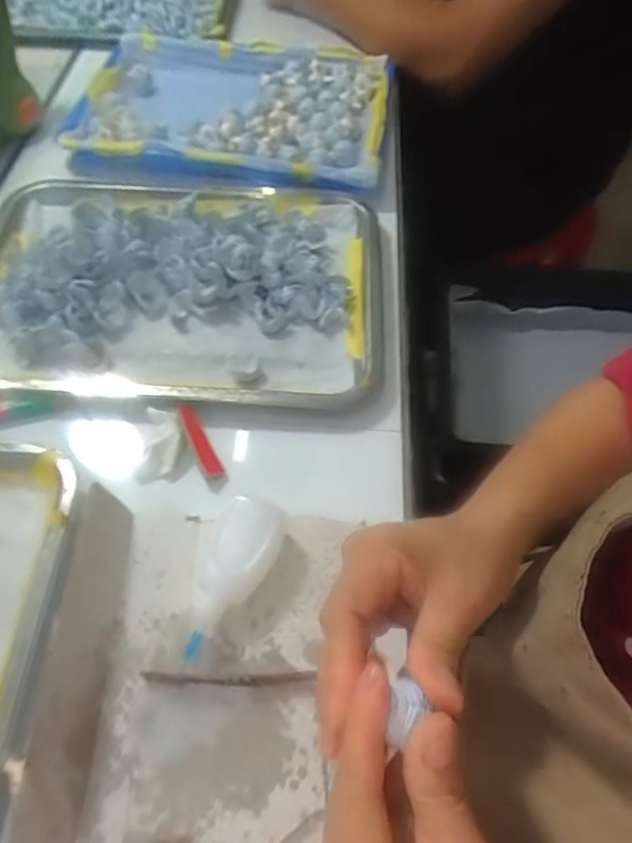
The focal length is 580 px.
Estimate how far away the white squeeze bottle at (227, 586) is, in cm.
35.2
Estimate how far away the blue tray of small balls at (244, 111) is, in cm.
63.1
